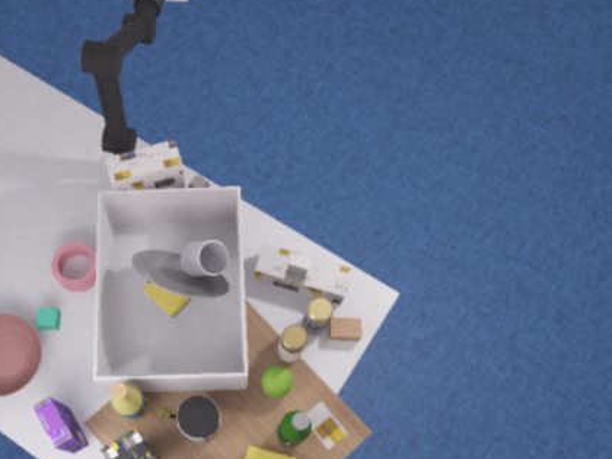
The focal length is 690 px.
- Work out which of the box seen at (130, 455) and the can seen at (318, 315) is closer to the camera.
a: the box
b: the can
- a
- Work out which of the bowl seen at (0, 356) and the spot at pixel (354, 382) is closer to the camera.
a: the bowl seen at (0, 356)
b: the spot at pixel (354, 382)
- a
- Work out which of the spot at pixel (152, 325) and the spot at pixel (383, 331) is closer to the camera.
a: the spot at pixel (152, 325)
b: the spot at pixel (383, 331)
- a
